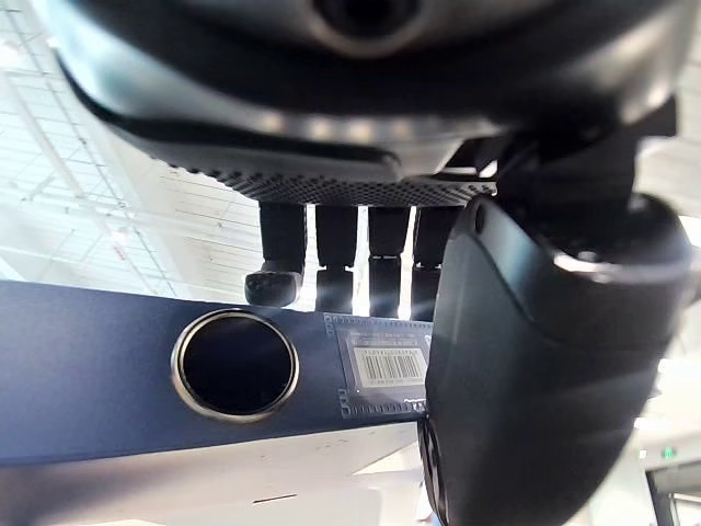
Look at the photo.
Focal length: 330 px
Question: For this image, determine the depth of the point at [378, 181].
Answer: 0.065 meters

Question: For this image, determine the depth of the point at [203, 437].
Answer: 0.078 meters

Question: For this image, determine the depth of the point at [144, 351].
Answer: 0.084 meters

Question: For this image, determine the depth of the point at [205, 312].
Answer: 0.083 meters

Question: For this image, determine the depth of the point at [383, 453].
Answer: 0.102 meters

